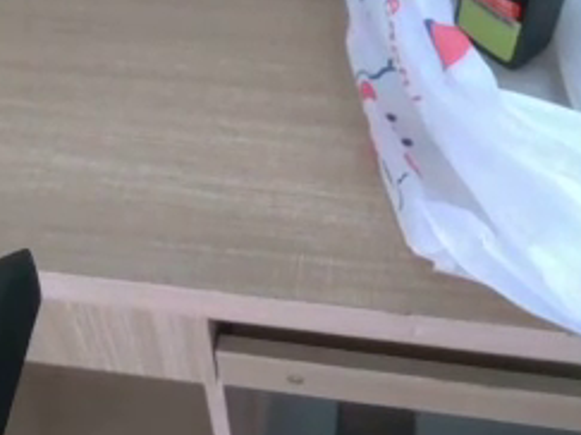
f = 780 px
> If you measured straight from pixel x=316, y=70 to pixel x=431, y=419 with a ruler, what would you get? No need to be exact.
The distance is about 29 inches.
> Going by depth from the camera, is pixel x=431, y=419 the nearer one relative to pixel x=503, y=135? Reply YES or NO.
NO
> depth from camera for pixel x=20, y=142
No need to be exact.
Depth: 20 inches.
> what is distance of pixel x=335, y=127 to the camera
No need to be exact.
Maybe 20 inches.
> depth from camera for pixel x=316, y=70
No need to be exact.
22 inches or so.
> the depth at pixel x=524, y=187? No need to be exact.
Estimated at 14 inches.
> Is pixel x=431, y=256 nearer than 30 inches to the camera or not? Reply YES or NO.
YES
